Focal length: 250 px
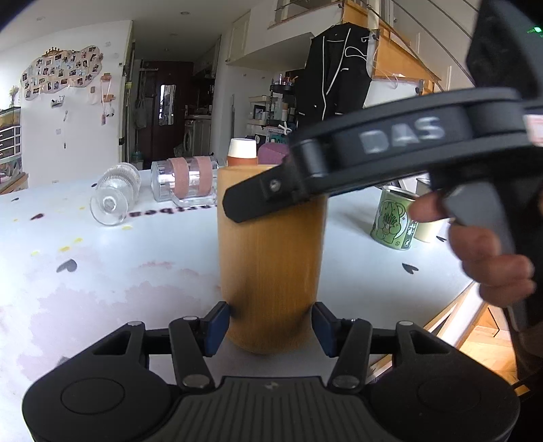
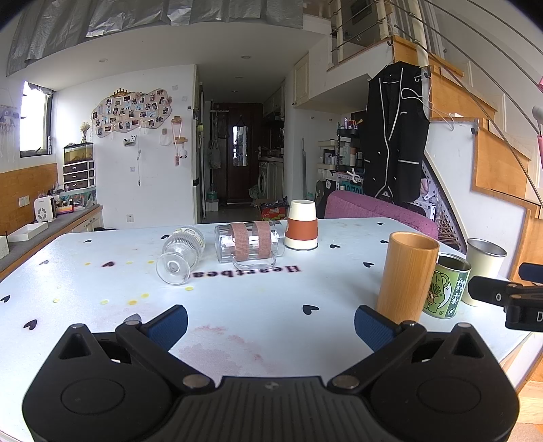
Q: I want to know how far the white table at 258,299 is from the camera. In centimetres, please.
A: 37.6 centimetres
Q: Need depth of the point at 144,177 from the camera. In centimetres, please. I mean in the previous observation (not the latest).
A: 55.2 centimetres
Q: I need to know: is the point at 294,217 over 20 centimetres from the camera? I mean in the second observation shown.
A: Yep
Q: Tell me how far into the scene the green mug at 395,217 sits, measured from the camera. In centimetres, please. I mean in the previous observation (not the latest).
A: 34.2 centimetres
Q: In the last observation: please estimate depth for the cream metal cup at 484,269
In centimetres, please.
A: 29.9 centimetres
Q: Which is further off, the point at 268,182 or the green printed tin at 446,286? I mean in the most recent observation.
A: The point at 268,182
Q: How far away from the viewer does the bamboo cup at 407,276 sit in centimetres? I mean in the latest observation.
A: 27.3 centimetres
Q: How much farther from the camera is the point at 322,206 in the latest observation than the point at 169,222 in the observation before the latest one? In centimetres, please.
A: 175.2 centimetres
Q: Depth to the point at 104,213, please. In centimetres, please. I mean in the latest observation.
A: 230.6 centimetres
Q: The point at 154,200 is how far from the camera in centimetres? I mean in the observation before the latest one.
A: 41.8 centimetres
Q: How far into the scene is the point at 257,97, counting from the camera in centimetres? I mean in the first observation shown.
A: 183.6 centimetres
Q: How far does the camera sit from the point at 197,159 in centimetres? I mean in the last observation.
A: 270.8 centimetres
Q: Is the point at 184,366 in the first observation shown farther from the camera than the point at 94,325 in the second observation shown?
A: Nope
